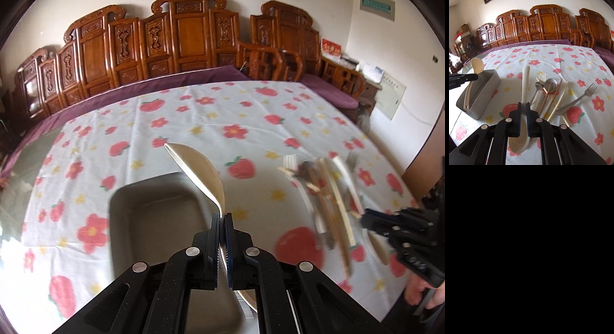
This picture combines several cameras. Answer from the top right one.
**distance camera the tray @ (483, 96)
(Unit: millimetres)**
Seen from the camera, the tray @ (483, 96) lies at a depth of 216 millimeters.

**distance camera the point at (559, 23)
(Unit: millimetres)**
Seen from the camera, the point at (559, 23) lies at a depth of 887 millimeters.

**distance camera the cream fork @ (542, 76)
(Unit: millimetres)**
Seen from the camera, the cream fork @ (542, 76) lies at a depth of 300 millimeters.

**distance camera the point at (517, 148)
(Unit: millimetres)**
Seen from the camera, the point at (517, 148) lies at a depth of 93 millimeters.

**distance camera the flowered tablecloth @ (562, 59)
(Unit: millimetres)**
Seen from the camera, the flowered tablecloth @ (562, 59) lies at a depth of 372 millimeters.

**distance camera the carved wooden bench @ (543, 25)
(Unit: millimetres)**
Seen from the camera, the carved wooden bench @ (543, 25) lies at a depth of 980 millimeters.

